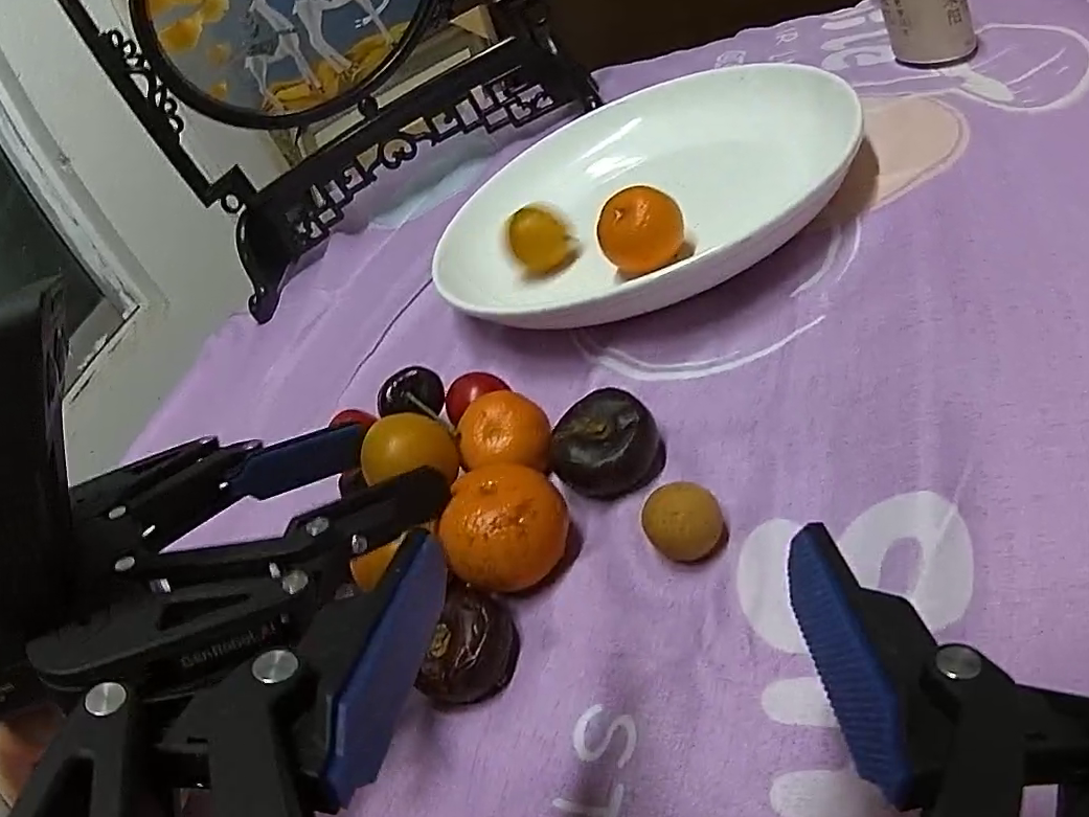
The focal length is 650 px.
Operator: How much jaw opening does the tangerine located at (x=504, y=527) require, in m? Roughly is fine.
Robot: 0.04 metres or so.
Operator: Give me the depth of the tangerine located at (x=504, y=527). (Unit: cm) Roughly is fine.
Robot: 20 centimetres, roughly.
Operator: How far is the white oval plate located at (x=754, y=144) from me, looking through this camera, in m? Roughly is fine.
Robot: It's about 0.37 metres away.
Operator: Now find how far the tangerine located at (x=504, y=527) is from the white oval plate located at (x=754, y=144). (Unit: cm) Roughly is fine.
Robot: It's about 28 centimetres.
